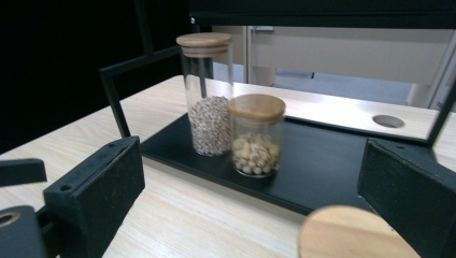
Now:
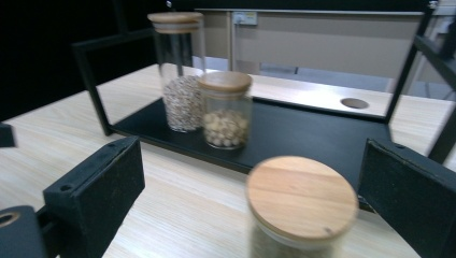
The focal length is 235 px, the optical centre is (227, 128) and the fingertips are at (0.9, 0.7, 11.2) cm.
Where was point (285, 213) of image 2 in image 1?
out of view
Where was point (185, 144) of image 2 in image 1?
[213, 171]
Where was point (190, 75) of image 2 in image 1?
[217, 96]
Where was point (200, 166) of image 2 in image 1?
[230, 195]
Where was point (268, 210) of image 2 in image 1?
out of view
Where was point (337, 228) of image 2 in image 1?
out of view
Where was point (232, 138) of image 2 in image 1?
[263, 166]
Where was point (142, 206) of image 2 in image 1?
[171, 243]
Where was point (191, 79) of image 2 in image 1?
[218, 100]
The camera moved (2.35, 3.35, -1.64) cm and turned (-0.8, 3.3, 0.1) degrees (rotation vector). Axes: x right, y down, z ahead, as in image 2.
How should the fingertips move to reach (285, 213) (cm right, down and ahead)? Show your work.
Match in image 1: out of view, so can't triangulate
Depth ~ 15.5 cm
Right of the camera = (x - centre x) * depth / focal length = (285 - 227) * 15.5 / 235 = 3.8 cm
Down from the camera = (y - centre y) * depth / focal length = (213 - 128) * 15.5 / 235 = 5.6 cm
Offset = (right, down, depth) - fingertips = (3.8, 5.6, 15.5) - (0.9, 0.7, 11.2) = (2.9, 4.9, 4.3) cm
Is that point where the fingertips would close? no
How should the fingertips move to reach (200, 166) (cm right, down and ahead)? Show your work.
Match in image 1: (230, 195)
Lens distortion: small
Without the rotation = (230, 195) rotated by (0.8, -3.3, -0.1) degrees = (217, 192)
Shift in y = 192 - 166 = 26 px
Pixels from centre = 192 - 128 = 64 px
Depth = (focal length * move down - pixels from centre * move ahead) / shift = (235 * 3.35 - 64 * (-1.64)) / 26 = (787.25 - (-104.96)) / 26 = 892.21 / 26 = 34.3 cm
Right of the camera ~ -4.0 cm
Down from the camera ~ 5.4 cm
Offset = (right, down, depth) - fingertips = (-4.0, 5.4, 34.3) - (0.9, 0.7, 11.2) = (-4.9, 4.7, 23.1) cm
Is that point where the fingertips would close? no
